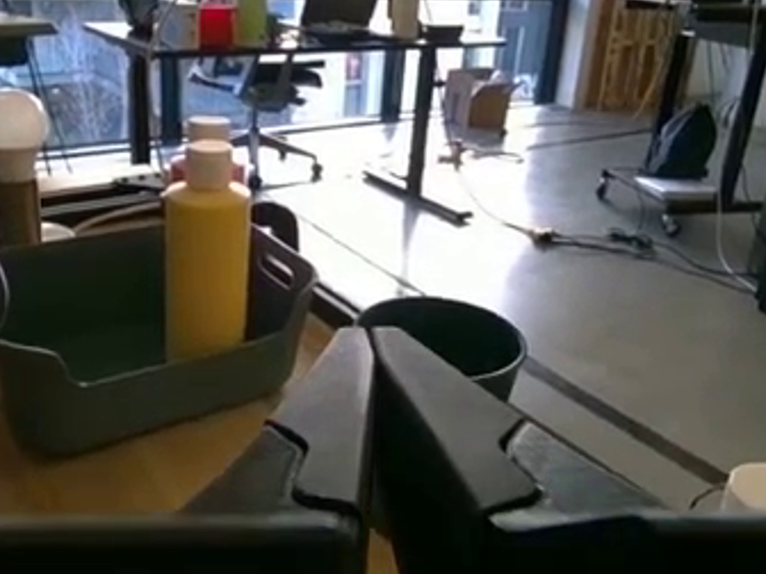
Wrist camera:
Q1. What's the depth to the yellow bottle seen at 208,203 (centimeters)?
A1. It's about 41.9 centimeters away.

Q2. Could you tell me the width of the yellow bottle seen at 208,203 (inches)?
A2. About 1.9 inches.

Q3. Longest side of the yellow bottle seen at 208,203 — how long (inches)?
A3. around 5.2 inches

